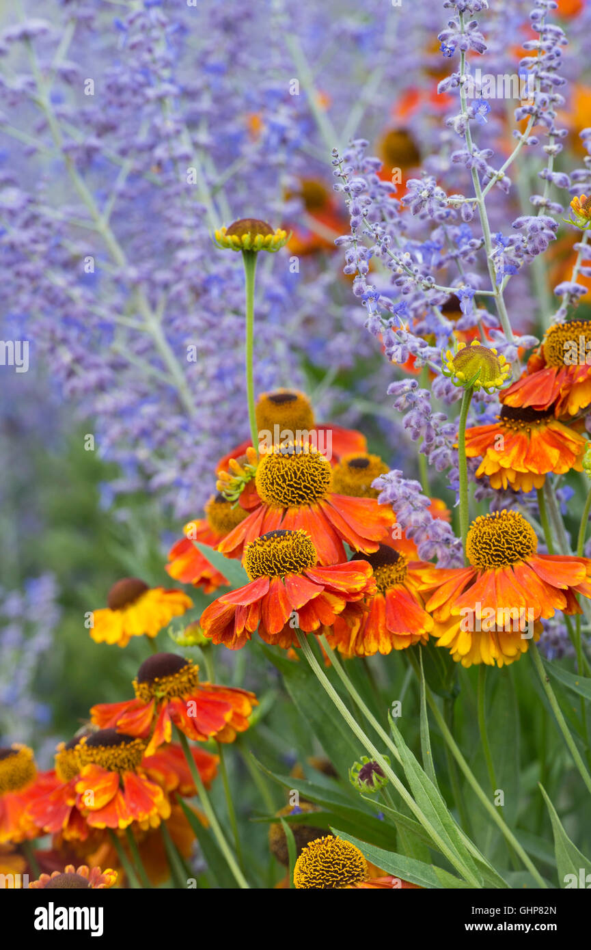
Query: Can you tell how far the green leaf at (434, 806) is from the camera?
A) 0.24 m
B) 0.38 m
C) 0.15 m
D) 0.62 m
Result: B) 0.38 m
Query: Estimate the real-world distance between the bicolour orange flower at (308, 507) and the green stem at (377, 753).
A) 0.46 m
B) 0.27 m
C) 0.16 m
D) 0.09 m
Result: D) 0.09 m
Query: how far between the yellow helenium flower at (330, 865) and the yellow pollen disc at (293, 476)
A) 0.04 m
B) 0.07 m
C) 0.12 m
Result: C) 0.12 m
